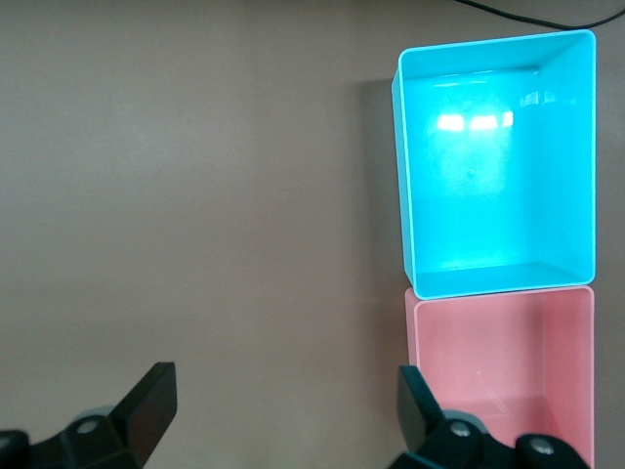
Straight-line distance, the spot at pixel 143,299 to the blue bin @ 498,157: 0.608 m.
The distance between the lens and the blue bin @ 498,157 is 0.579 m.
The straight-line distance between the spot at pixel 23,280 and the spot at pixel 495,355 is 0.785 m.
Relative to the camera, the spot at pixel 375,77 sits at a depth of 0.564 m.
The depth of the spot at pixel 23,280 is 0.613 m.
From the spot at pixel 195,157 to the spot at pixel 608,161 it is 0.636 m.
